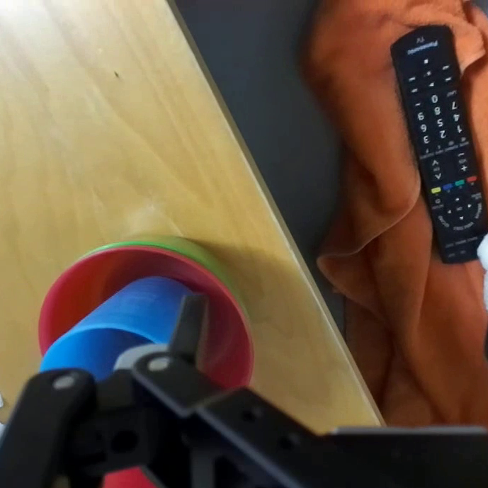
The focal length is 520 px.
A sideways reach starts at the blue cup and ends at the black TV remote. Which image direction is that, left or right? right
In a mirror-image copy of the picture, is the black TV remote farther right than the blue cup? no
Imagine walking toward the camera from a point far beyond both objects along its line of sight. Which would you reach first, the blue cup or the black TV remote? the black TV remote
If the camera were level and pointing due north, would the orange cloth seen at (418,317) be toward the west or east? east
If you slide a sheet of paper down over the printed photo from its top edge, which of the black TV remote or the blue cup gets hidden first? the black TV remote
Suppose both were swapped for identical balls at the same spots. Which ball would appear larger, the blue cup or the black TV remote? the blue cup
